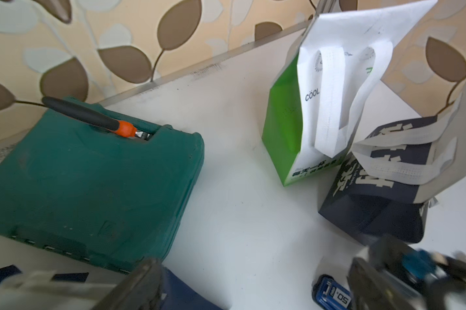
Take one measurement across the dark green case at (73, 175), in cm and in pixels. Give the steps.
True size ≈ 24.2 cm
Edges: (8, 155), (183, 211)
Size in pixels = √((183 - 8)² + (211 - 155)²) = 184 px
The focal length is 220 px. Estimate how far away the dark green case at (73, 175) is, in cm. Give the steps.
Depth = focal length × true size / size in pixels = 220 × 24.2 / 184 = 28.9 cm
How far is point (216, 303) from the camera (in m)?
0.290
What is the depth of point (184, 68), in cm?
49.2
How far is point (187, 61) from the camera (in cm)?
48.8
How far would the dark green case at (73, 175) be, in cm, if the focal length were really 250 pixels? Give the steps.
Depth = focal length × true size / size in pixels = 250 × 24.2 / 184 = 32.9 cm
